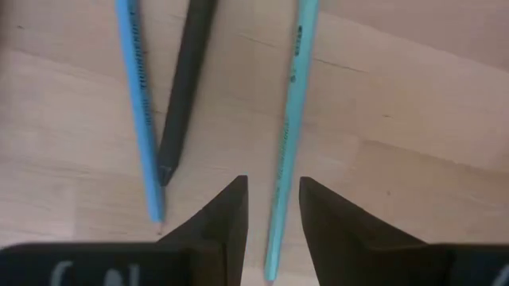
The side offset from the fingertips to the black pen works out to 4.2cm to the left.
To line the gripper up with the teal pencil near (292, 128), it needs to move 0.8cm to the right.
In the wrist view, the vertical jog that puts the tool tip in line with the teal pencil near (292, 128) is 1.9cm up.
